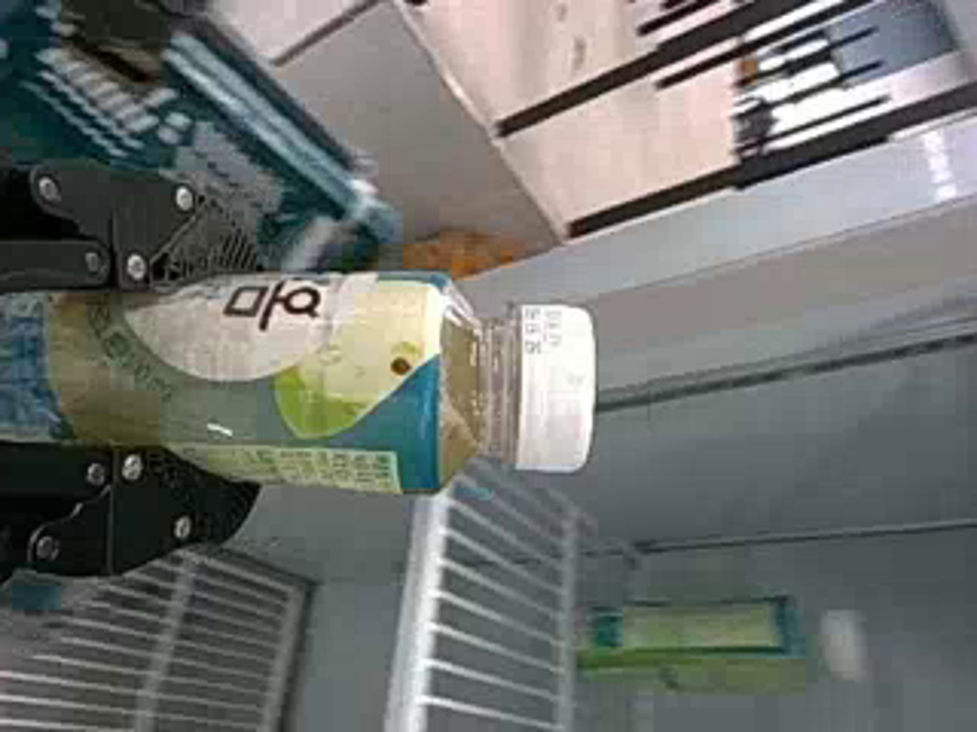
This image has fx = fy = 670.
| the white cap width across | 1.7 centimeters |
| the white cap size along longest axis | 3.8 centimeters |
